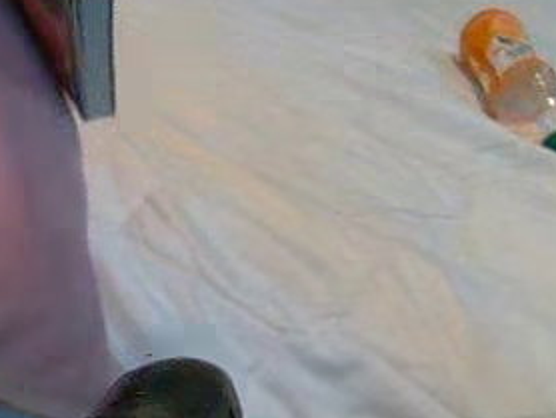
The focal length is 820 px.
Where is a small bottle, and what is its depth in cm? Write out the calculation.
Position in the image: (529, 99)
Edges: (492, 114), (553, 70)
Apparent span = sqrt((553 - 492)**2 + (114 - 70)**2) = 75 px
Real span ~ 6.2 cm
Distance from the camera = focal length * real span / apparent span = 820 * 6.2 / 75 = 67.8 cm
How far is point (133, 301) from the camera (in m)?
0.36
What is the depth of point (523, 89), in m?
0.64
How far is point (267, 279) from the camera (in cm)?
40.3
